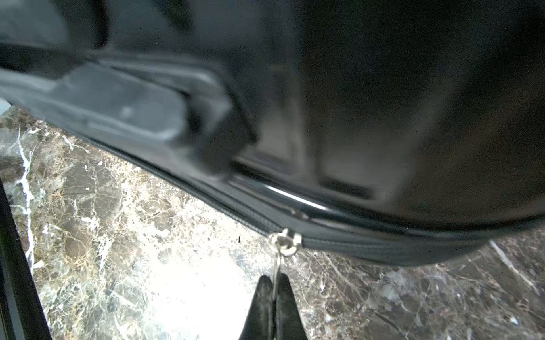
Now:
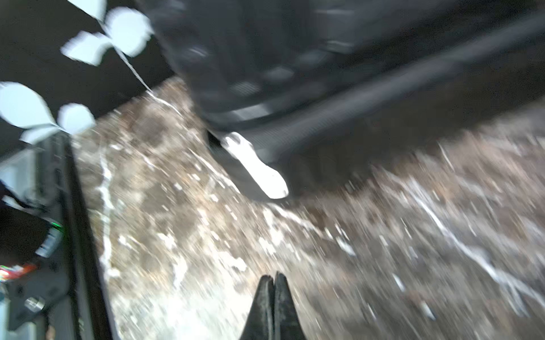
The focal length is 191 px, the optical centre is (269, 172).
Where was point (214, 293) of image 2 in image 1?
[138, 266]
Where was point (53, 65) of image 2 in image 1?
out of view
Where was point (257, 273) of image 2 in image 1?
[181, 238]
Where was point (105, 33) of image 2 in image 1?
out of view
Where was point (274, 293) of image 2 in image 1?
on the gripper
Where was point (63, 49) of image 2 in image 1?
out of view
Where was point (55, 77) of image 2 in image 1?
out of view
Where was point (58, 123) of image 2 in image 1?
out of view
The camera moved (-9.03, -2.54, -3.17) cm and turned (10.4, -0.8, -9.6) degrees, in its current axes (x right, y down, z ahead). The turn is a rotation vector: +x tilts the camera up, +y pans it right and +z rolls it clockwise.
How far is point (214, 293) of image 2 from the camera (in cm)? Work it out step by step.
In image 1: (138, 266)
Lens distortion: small, but non-square pixels can throw off triangulation
Depth by eye ≈ 21.9 cm
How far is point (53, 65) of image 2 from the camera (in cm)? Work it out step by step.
In image 1: out of view, so can't triangulate
Depth by eye ≈ 38.3 cm
